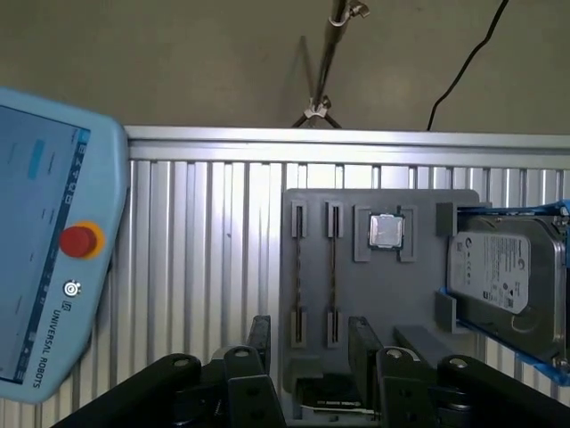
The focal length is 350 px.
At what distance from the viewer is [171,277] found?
37.4cm

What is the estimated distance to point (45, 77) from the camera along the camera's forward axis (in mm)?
1172

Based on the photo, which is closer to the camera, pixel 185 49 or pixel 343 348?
pixel 343 348

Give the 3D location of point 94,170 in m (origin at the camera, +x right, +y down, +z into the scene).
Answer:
(-0.185, -0.046, 0.340)

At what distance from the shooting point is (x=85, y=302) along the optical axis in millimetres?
341

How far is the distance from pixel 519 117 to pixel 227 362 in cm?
136.7

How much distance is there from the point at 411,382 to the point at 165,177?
1.090 feet

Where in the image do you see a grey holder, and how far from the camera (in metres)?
(312, 201), 0.365 metres

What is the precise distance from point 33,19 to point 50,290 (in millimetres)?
1268

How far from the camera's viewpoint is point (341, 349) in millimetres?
366

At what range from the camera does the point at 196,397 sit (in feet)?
0.339

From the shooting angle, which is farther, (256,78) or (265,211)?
(256,78)

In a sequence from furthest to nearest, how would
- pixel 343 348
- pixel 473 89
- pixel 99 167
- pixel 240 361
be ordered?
pixel 473 89
pixel 343 348
pixel 99 167
pixel 240 361

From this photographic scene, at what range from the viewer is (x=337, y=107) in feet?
3.792

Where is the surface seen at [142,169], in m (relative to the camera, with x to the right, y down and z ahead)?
(-0.151, -0.051, 0.372)

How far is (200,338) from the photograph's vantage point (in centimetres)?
37.2

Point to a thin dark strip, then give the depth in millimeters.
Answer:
[299,276], 365 millimeters

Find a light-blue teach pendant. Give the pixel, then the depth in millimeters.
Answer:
[45,259], 344 millimeters

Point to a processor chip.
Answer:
[386, 230]

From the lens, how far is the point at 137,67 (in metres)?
1.170

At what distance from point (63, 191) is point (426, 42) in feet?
3.920
